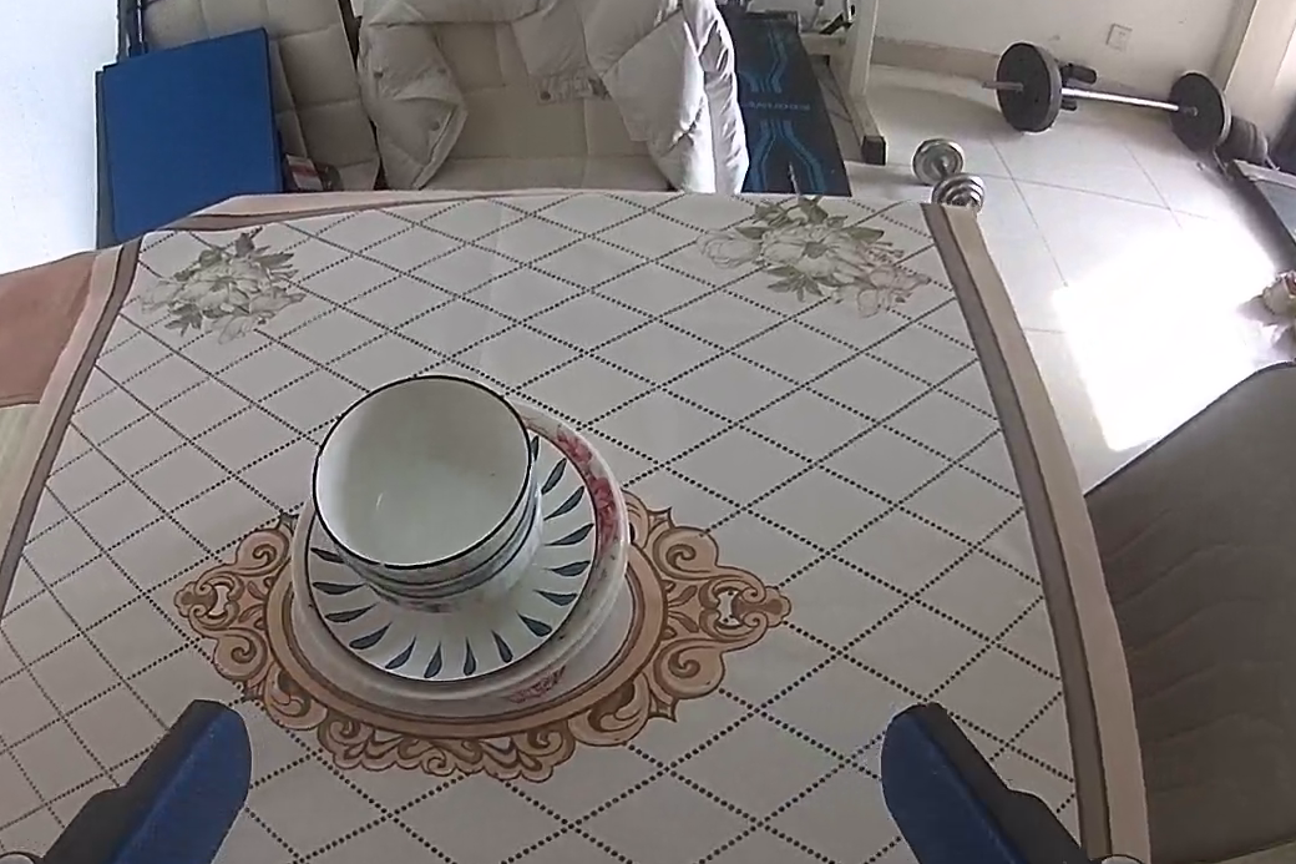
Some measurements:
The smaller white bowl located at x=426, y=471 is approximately 11.4 cm in width.
